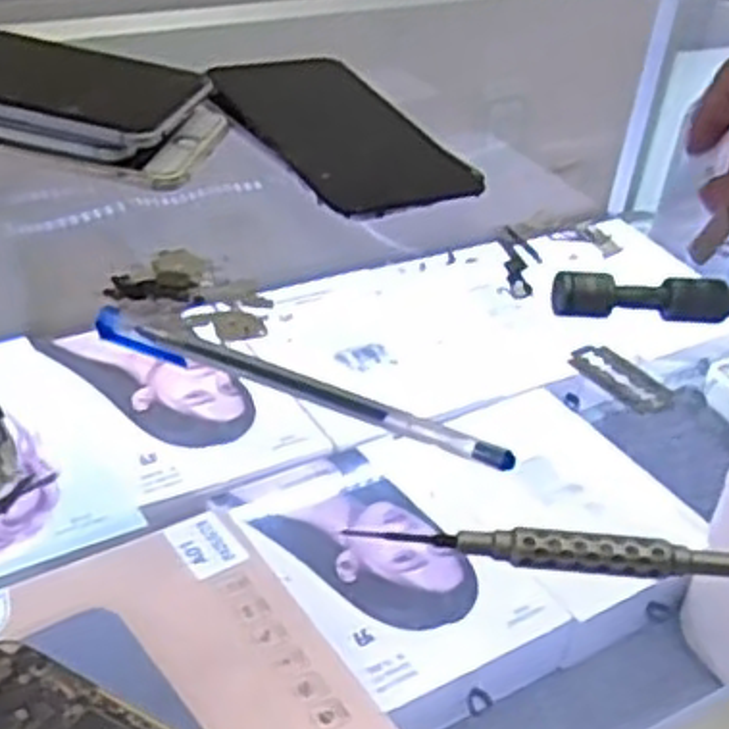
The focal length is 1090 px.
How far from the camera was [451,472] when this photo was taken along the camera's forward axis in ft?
2.228

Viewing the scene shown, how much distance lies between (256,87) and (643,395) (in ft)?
0.840

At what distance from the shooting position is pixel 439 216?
467mm

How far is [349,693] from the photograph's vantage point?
19.81 inches

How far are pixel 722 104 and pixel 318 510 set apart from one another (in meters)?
0.356

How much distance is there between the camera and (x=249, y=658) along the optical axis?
20.31 inches

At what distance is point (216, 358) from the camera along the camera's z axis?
37.4 cm

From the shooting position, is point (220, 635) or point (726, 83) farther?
point (220, 635)

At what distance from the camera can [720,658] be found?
2.015 feet

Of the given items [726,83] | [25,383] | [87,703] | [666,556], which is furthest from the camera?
[25,383]

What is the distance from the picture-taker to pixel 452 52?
2.213 meters

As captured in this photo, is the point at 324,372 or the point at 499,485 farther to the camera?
the point at 324,372

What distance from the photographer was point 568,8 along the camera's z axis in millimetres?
2049

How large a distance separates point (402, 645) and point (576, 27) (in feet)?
5.655

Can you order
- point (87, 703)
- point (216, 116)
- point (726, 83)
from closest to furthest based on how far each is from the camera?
point (87, 703) → point (726, 83) → point (216, 116)

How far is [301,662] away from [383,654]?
6.3cm

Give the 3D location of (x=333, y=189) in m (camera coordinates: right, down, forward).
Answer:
(-0.013, -0.074, 0.470)

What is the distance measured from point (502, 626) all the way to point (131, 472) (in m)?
0.237

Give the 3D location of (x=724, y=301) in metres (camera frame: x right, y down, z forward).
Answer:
(0.138, -0.024, 0.419)

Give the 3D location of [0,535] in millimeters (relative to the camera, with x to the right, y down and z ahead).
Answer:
(-198, 93, 592)

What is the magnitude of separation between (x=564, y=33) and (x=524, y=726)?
172.4cm

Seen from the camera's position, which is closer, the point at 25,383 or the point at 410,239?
the point at 410,239

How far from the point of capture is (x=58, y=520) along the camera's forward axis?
1.997 ft
